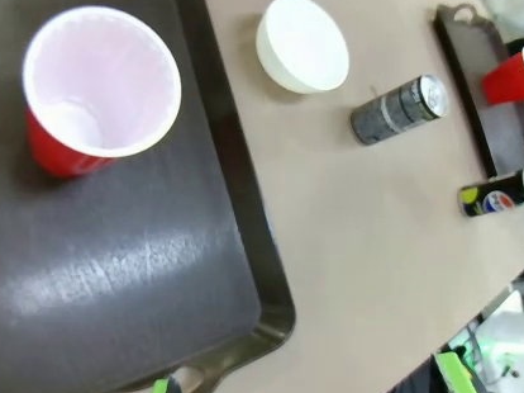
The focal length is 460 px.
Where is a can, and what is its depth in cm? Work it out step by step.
Location: (418, 102)
Opposite edges: (391, 91), (408, 128)
Size in the image = sqrt((408 - 391)**2 + (128 - 91)**2) = 41 px
Real size ~ 4.7 cm
Depth = focal length * real size / size in the image = 460 * 4.7 / 41 = 52.7 cm
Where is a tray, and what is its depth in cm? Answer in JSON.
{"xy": [84, 288], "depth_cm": 33.6}
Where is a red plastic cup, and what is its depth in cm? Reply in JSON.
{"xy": [100, 72], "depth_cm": 30.5}
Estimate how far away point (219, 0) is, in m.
0.486
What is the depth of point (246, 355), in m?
0.405
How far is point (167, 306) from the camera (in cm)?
38.3
